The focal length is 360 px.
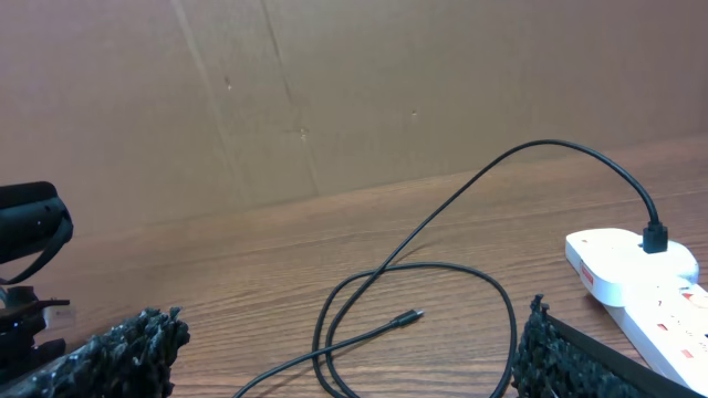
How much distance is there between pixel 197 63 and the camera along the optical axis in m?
0.593

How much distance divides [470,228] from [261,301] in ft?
0.894

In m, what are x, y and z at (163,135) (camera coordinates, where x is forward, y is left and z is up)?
(0.653, 0.343, 0.114)

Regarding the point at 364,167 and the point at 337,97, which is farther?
the point at 364,167

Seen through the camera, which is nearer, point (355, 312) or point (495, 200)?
point (355, 312)

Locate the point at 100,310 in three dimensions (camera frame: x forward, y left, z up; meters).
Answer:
(0.488, 0.344, -0.155)

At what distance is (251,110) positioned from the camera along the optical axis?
614mm

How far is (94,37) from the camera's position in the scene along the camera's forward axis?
0.594 meters

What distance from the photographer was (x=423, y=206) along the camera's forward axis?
53.8 cm

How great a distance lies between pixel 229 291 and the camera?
0.456m

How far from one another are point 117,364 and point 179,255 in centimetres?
56.1

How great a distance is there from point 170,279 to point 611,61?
715 mm

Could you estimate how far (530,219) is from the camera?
1.449ft

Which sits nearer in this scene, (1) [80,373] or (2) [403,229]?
(1) [80,373]

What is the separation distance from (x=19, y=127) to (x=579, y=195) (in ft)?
3.173

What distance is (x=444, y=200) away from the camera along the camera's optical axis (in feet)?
1.762

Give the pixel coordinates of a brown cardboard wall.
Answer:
(332, 88)

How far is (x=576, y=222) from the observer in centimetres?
41.5
